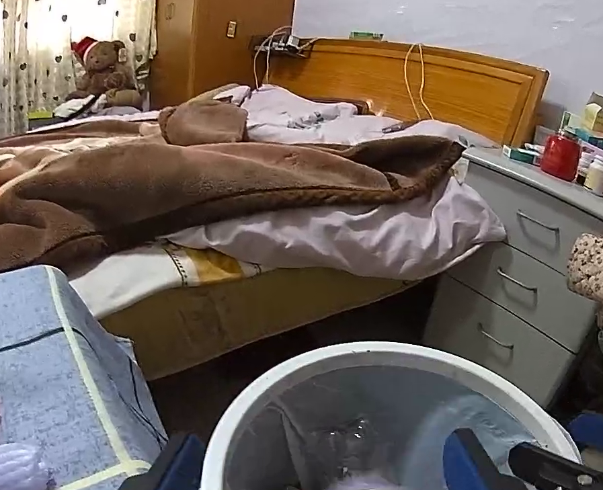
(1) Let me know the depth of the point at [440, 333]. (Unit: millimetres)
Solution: 978
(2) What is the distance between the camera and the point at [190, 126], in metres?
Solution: 0.968
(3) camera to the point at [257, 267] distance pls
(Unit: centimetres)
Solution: 68.4
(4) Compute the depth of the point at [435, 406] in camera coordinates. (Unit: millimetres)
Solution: 298
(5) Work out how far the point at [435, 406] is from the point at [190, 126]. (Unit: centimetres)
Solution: 87.7
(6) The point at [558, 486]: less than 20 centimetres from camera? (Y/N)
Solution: Y
